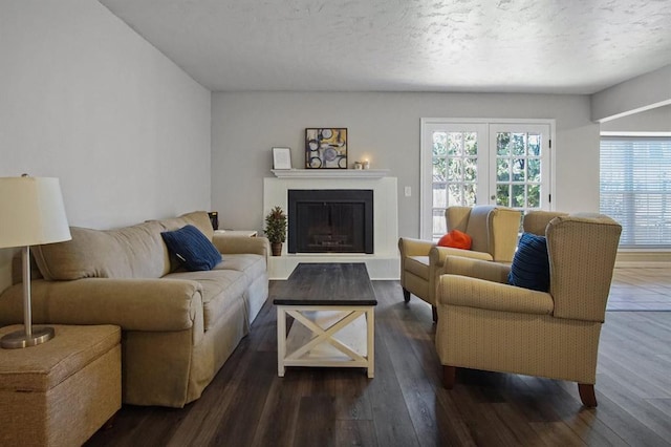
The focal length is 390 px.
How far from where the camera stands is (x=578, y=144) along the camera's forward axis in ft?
18.0

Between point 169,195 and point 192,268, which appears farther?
point 169,195

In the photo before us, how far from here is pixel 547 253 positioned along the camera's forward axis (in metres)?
2.12

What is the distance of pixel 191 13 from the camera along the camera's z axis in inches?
121

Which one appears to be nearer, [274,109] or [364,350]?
[364,350]

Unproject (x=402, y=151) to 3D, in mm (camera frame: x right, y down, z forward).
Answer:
(912, -984, 5375)

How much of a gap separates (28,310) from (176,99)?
317 centimetres

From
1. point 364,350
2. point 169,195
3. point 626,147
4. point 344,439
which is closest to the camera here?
point 344,439

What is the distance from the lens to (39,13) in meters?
2.27

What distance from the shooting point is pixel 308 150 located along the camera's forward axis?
17.4ft

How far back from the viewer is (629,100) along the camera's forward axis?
4809mm

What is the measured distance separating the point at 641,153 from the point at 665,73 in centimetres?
258

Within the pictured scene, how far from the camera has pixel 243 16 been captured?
311cm

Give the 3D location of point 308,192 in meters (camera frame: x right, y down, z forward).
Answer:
(-0.36, -0.42, 5.28)

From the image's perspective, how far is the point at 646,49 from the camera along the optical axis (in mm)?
3818

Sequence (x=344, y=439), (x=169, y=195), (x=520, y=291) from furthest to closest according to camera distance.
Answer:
(x=169, y=195) > (x=520, y=291) > (x=344, y=439)

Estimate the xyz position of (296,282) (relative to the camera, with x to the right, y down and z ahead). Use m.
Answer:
(-0.28, 0.42, 2.79)

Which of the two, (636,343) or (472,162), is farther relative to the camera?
(472,162)

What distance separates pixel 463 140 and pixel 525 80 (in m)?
1.03

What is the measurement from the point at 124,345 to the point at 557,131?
226 inches

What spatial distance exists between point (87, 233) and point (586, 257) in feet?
8.88

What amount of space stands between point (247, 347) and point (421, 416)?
141cm

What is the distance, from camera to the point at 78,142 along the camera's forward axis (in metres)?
2.65
